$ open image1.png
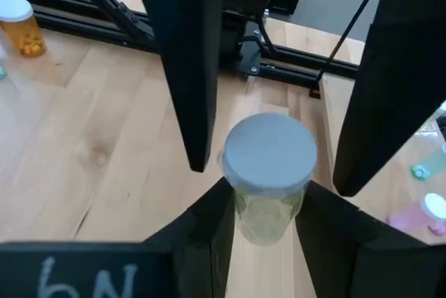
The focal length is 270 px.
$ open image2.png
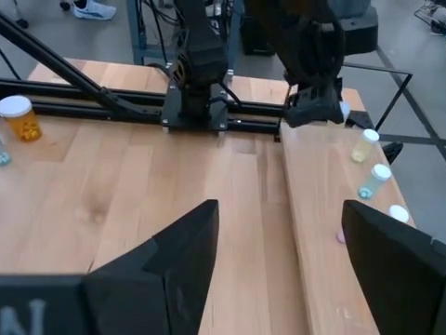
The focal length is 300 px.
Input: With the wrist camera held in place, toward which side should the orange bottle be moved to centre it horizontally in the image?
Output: right
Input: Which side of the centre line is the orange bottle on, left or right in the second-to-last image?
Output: left
